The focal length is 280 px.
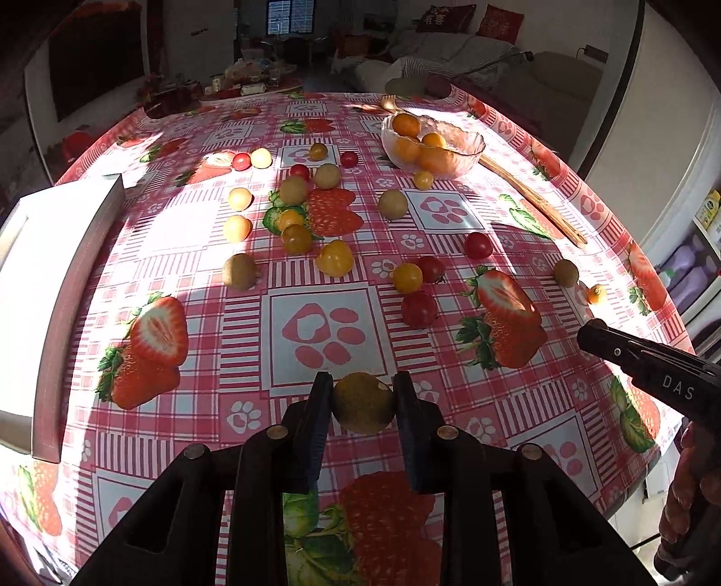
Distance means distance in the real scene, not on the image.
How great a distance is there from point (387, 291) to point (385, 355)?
0.047m

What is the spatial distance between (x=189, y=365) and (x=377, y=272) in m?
0.140

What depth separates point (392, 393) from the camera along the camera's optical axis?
110mm

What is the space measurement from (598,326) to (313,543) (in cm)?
21.6

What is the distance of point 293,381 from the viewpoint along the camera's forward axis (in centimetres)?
14.4

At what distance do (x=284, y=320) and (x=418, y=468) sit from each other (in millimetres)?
122

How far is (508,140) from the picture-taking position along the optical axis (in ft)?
1.272

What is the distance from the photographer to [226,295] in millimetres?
172

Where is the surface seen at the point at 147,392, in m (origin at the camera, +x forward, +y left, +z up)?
(0.125, 0.131, -0.051)

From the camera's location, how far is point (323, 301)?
6.96 inches

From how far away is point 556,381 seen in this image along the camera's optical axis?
0.515 feet

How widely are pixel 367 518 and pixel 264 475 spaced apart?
81mm

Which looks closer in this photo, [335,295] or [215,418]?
[215,418]

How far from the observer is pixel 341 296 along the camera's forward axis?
181mm

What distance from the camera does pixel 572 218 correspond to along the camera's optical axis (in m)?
0.284

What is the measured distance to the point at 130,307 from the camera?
6.10 inches

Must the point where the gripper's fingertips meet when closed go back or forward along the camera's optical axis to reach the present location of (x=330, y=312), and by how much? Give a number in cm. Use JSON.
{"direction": "forward", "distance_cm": 4.2}

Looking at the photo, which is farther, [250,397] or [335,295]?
[335,295]

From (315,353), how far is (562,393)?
17.0 cm

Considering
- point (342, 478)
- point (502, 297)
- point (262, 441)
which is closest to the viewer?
point (262, 441)

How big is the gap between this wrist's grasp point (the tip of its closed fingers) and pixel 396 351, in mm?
38

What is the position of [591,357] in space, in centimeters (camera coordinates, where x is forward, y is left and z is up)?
(17.2, -19.1, -4.1)

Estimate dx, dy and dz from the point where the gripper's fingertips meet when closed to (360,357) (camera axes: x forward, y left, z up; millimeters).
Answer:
(27, 2, 7)

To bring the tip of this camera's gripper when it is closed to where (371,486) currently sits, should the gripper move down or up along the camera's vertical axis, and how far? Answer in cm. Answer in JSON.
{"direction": "down", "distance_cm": 5.2}

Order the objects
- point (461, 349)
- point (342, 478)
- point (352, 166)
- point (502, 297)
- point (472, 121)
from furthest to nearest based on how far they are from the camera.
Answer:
point (472, 121) > point (352, 166) > point (502, 297) > point (461, 349) > point (342, 478)

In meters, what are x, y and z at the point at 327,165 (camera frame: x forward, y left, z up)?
(0.238, 0.034, 0.135)

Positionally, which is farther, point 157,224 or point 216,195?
point 216,195
